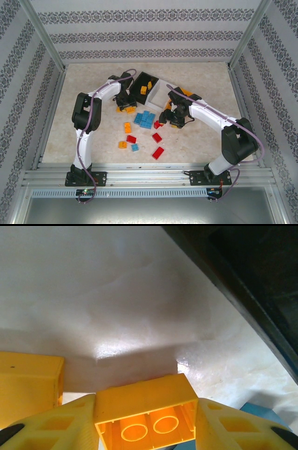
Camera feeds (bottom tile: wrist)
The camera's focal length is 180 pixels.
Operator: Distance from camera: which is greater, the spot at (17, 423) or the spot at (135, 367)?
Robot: the spot at (135, 367)
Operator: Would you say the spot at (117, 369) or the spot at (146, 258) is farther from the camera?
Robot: the spot at (117, 369)
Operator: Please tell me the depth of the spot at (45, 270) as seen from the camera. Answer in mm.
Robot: approximately 68 millimetres
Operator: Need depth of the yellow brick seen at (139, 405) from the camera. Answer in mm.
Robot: approximately 83 millimetres
